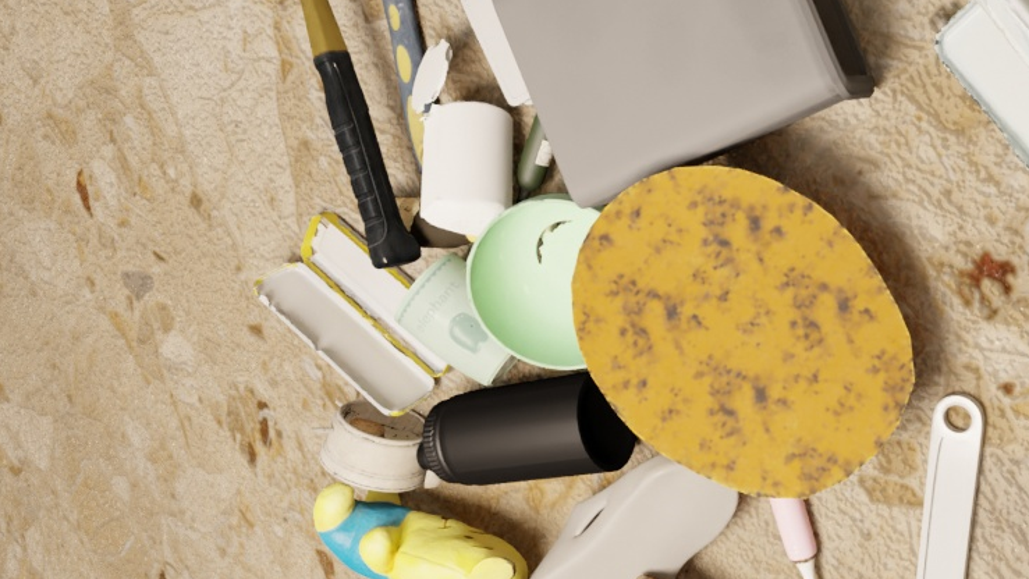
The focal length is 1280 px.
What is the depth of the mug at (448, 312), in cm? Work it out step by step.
Edge pixels: (432, 263), (492, 385)
Real size across the line of sight ≈ 12.1 cm
Apparent size = sqrt((492 - 432)^2 + (385 - 263)^2) = 136 px
Distance = focal length * real size / apparent size = 1280 * 12.1 / 136 = 113.9 cm
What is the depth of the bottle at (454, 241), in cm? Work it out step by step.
Edge pixels: (398, 206), (568, 200)
Real size across the line of sight ≈ 15.2 cm
Apparent size = sqrt((568 - 398)^2 + (206 - 200)^2) = 170 px
Distance = focal length * real size / apparent size = 1280 * 15.2 / 170 = 114.4 cm
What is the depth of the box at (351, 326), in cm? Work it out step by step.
Edge pixels: (287, 263), (429, 395)
Real size across the line of sight ≈ 18.5 cm
Apparent size = sqrt((429 - 287)^2 + (395 - 263)^2) = 194 px
Distance = focal length * real size / apparent size = 1280 * 18.5 / 194 = 122.1 cm
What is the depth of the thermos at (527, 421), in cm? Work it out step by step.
Edge pixels: (420, 464), (636, 435)
Real size across the line of sight ≈ 19.1 cm
Apparent size = sqrt((636 - 420)^2 + (464 - 435)^2) = 218 px
Distance = focal length * real size / apparent size = 1280 * 19.1 / 218 = 112.1 cm
